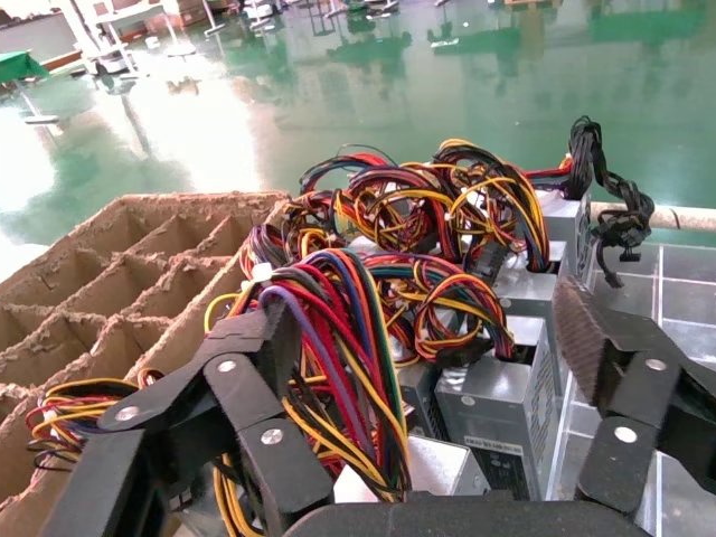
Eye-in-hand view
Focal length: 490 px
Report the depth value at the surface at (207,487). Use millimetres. 296 millimetres
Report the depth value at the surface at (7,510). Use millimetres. 285 millimetres
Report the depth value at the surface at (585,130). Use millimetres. 500 millimetres
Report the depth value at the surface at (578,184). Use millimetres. 447 millimetres
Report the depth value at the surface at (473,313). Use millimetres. 295 millimetres
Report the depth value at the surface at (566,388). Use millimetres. 412 millimetres
